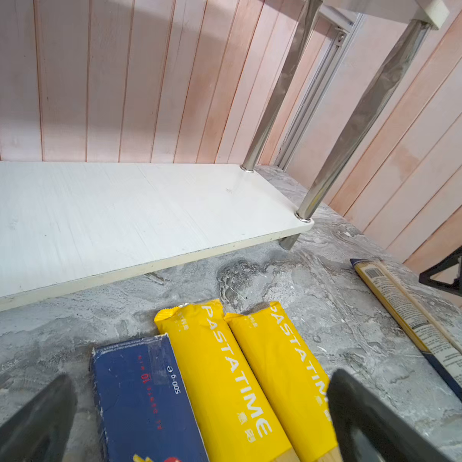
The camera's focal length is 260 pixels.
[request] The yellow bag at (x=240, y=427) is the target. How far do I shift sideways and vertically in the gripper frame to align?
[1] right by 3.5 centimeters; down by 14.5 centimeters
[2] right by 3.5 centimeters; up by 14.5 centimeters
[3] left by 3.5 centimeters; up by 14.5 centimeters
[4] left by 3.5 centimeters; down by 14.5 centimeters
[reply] 1
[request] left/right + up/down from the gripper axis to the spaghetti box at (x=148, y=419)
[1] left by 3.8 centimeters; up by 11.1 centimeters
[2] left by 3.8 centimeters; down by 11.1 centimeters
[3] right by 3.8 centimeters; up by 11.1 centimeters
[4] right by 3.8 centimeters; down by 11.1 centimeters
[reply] 2
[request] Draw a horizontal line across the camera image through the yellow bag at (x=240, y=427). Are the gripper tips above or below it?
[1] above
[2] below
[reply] 1
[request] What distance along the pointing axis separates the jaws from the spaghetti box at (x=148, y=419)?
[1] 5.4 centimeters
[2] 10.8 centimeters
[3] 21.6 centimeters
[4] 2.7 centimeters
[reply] 1
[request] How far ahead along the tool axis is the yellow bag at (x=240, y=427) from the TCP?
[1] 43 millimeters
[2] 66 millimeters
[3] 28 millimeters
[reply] 2
